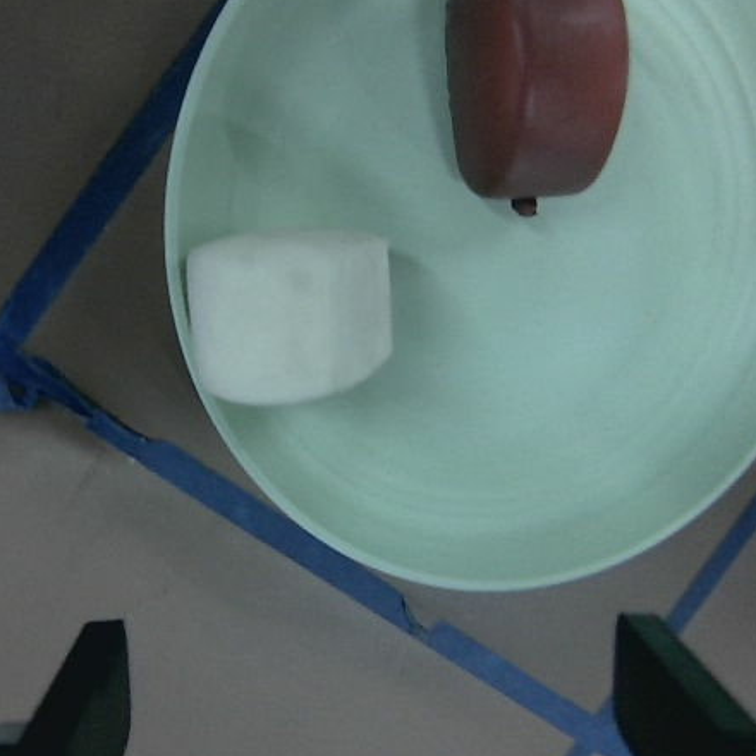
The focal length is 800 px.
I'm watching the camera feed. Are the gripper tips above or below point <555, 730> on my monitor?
above
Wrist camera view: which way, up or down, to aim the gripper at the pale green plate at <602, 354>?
up
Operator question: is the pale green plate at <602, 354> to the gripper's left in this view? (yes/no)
no
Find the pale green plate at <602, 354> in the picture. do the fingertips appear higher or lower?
lower
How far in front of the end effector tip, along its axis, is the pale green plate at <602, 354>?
approx. 9.3 centimetres
